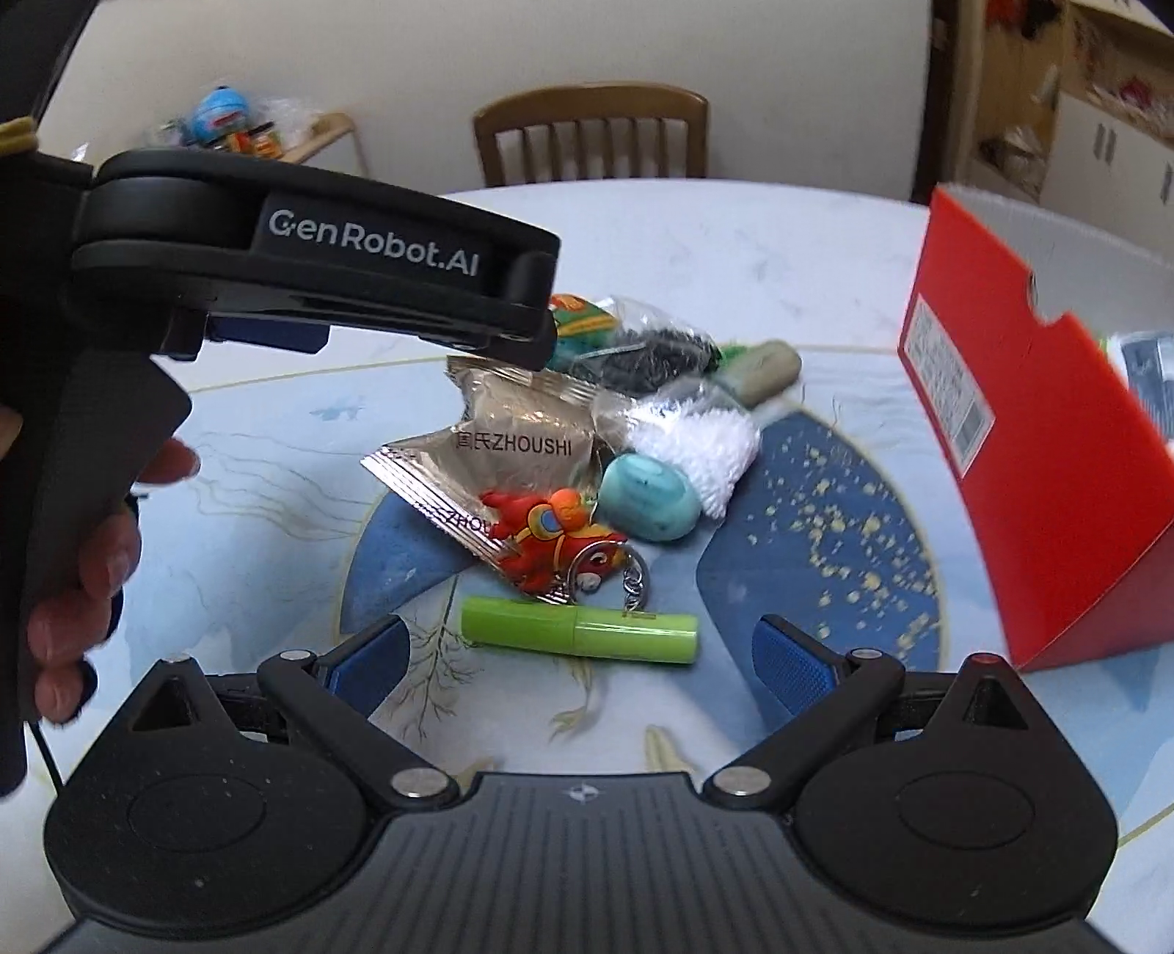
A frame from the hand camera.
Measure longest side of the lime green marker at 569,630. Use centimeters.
8.1
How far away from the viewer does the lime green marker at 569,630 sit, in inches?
7.0
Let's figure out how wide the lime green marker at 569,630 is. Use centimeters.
1.7
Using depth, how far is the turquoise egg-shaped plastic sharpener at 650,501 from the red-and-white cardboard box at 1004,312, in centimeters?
16.9
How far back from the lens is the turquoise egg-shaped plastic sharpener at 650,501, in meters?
0.198
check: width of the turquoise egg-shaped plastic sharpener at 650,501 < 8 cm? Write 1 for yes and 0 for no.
1
